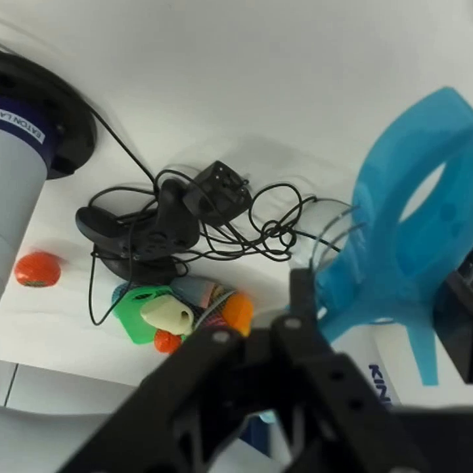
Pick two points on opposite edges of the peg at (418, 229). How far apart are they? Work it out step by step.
Actual span: about 3.9 cm
Edges: (353, 207), (472, 248)
Span in the image = sqrt((472 - 353)^2 + (248 - 207)^2) = 126 px
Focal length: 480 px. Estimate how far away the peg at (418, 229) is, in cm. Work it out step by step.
Distance from the camera = focal length * actual span / span in the image = 480 * 3.9 / 126 = 14.9 cm
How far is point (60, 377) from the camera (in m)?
1.211
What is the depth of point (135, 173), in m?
0.588
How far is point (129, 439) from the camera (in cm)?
8.6
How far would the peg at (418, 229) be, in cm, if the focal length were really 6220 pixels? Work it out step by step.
Distance from the camera = focal length * actual span / span in the image = 6220 * 3.9 / 126 = 192.5 cm
